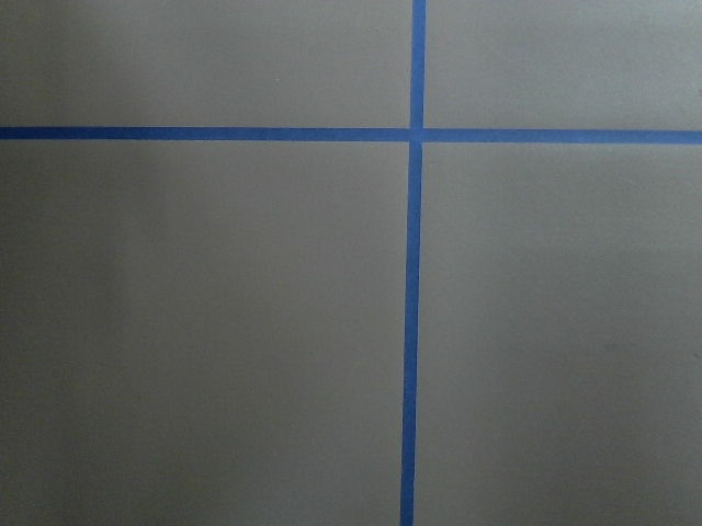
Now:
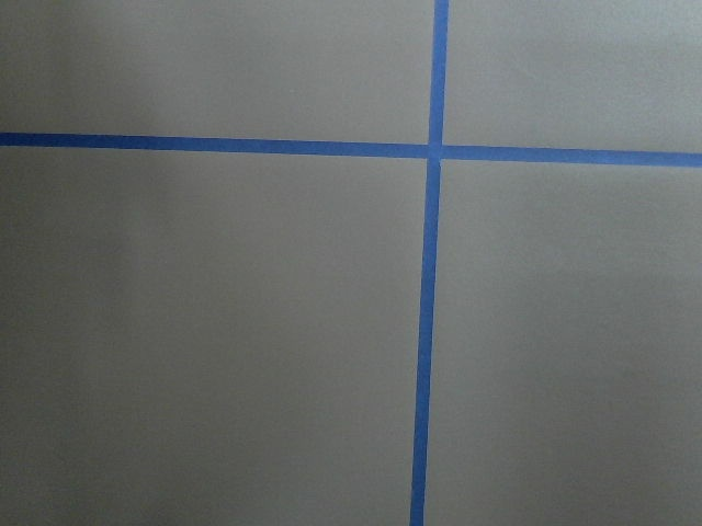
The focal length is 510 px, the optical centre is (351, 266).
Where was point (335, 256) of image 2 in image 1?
[322, 239]
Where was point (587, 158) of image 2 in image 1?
[563, 138]
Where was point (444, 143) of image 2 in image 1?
[425, 126]
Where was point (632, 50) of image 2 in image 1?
[603, 33]
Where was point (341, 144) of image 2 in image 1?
[326, 130]
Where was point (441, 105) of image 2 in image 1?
[421, 90]
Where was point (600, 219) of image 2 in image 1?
[578, 197]
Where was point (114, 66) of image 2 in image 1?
[105, 60]
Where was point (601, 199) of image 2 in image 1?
[578, 177]
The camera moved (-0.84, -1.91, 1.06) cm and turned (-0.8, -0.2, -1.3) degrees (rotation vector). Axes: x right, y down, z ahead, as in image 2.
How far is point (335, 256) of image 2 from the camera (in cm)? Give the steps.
Same point in image 1: (322, 239)
Lens distortion: small
Without the rotation = (322, 239) rotated by (0.8, 0.2, 1.3) degrees = (324, 231)
Disparity in y = 231 - 256 = -25 px
Pixels from centre = 231 - 266 = -35 px
Depth = (focal length * move down - pixels from centre * move ahead) / disparity = (510 * (-1.91) - (-35) * 1.06) / (-25) = (-974.1 - (-37.1)) / (-25) = -937 / (-25) = 37.5 cm
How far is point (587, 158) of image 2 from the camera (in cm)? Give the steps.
Same point in image 1: (563, 138)
Lens distortion: small
Without the rotation = (563, 138) rotated by (0.8, 0.2, 1.3) degrees = (569, 135)
Disparity in y = 135 - 158 = -23 px
Pixels from centre = 135 - 266 = -131 px
Depth = (focal length * move down - pixels from centre * move ahead) / disparity = (510 * (-1.91) - (-131) * 1.06) / (-23) = (-974.1 - (-138.86)) / (-23) = -835.24 / (-23) = 36.3 cm
